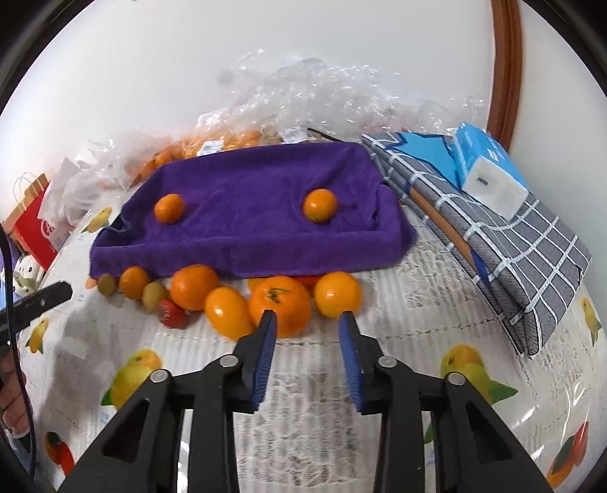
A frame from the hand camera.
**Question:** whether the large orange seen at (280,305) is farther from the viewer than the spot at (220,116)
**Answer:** no

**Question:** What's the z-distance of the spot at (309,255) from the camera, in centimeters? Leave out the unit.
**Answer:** 18.1

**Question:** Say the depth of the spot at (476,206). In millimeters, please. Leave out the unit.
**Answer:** 211

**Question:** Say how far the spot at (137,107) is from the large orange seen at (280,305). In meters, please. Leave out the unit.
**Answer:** 0.604

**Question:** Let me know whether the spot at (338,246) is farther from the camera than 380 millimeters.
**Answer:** no

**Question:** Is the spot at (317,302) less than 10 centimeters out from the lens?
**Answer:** no

